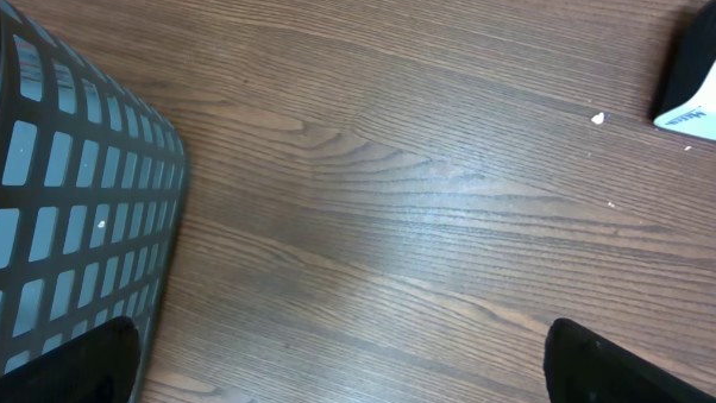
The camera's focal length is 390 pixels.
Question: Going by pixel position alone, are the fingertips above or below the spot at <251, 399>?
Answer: above

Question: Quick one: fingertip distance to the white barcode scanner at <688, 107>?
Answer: 39.6 centimeters

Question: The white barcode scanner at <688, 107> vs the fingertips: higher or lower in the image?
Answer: higher

